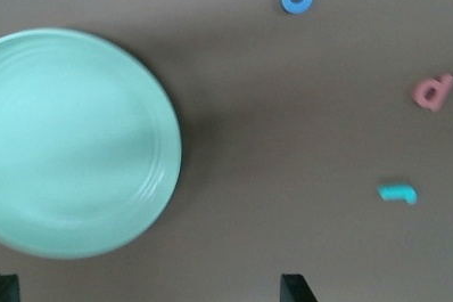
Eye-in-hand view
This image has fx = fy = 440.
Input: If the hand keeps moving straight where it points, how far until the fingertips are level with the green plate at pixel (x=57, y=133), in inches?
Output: 8.4 inches
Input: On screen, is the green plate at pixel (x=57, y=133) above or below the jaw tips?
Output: above
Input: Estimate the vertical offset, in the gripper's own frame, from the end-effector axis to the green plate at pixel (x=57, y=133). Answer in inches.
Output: up 1.1 inches
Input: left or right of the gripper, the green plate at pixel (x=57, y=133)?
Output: left
